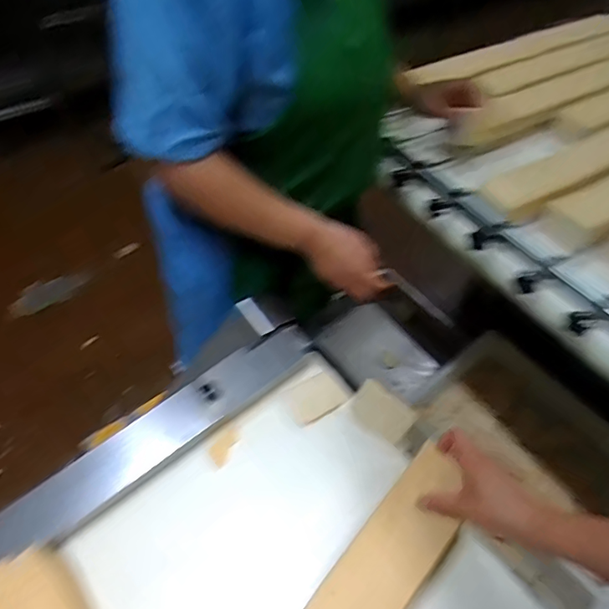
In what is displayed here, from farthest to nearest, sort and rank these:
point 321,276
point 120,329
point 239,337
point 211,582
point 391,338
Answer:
1. point 120,329
2. point 391,338
3. point 239,337
4. point 321,276
5. point 211,582

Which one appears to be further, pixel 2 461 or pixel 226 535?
pixel 2 461

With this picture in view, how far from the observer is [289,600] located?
2.096ft

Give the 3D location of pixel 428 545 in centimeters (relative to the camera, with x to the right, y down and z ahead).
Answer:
(13.0, 25.2, 54.1)

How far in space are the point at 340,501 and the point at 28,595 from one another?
1.170ft

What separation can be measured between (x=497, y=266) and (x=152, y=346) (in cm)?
155.6

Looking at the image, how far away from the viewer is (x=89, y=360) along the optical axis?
2021mm

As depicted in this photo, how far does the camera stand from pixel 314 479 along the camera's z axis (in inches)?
26.05

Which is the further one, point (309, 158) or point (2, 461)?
point (2, 461)

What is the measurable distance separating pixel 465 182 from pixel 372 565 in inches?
28.63

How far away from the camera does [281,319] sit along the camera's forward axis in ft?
3.12

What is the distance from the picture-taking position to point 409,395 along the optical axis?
5.414 feet

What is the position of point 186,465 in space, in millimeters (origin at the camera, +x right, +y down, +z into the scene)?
(-153, 209, 669)

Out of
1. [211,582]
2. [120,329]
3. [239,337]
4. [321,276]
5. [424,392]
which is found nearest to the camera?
[211,582]

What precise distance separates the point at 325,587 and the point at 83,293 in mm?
1768

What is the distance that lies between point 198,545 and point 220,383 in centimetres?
21.7

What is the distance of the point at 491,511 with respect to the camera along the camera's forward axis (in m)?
0.50

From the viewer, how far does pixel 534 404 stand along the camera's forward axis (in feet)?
5.02

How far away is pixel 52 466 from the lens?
191.7cm

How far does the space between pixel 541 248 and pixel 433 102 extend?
0.32 meters

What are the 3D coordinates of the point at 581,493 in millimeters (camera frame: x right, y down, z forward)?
(797, 542, 1482)

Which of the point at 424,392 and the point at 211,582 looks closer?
the point at 211,582

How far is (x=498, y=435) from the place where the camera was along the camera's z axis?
1.56 meters
